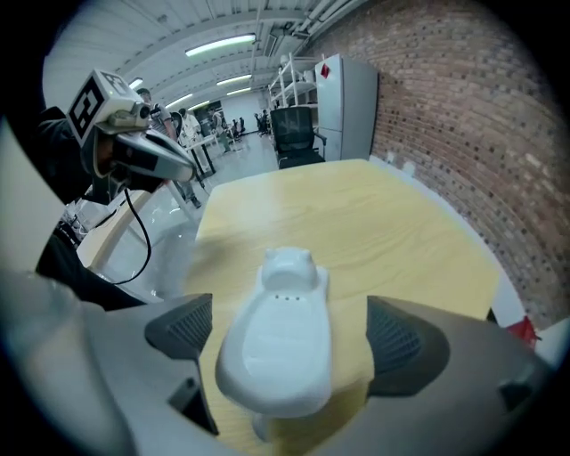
**From the camera's viewpoint, is the spot at pixel <363, 316> closer in than the spot at pixel <350, 241>?**
Yes

**Less than 10 centimeters between the lens and the spot at pixel <237, 220>?**
No

**What depth does the camera see the spot at pixel <373, 220> at?**
22.5 centimeters

